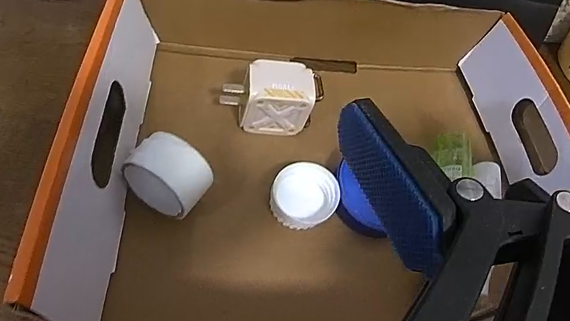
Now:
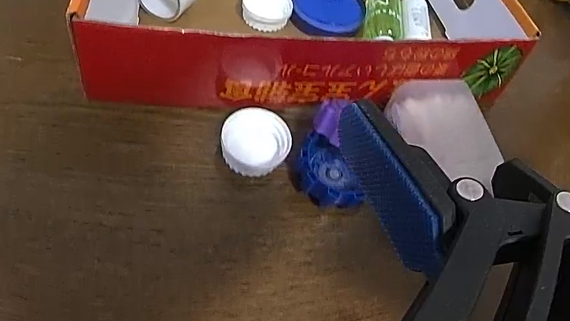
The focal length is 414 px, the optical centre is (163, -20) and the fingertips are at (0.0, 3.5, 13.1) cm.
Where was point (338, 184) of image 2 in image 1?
out of view
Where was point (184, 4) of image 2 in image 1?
[189, 204]
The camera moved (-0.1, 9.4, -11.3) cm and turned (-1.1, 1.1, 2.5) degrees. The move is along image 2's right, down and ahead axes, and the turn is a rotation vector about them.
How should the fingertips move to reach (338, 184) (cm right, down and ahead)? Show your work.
In image 1: out of view, so can't triangulate
Depth ≈ 18.5 cm
Right of the camera ≈ 9.2 cm
Down from the camera ≈ 10.8 cm
Offset = (right, down, depth) - fingertips = (9.2, 10.8, 18.5) - (0.0, 3.5, 13.1) = (9.2, 7.3, 5.4) cm
If I closed now, would that point be between the fingertips? no
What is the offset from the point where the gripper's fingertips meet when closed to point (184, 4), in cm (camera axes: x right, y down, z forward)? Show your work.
In image 1: (189, 204)
Lens distortion: too large to triangulate
Depth ≈ 30.3 cm
Right of the camera = (x - centre x) × depth / focal length = (184 - 163) × 30.3 / 414 = 1.5 cm
Down from the camera = (y - centre y) × depth / focal length = (4 - (-20)) × 30.3 / 414 = 1.8 cm
Offset = (right, down, depth) - fingertips = (1.5, 1.8, 30.3) - (0.0, 3.5, 13.1) = (1.5, -1.7, 17.2) cm
If I closed now, would that point be between the fingertips? no
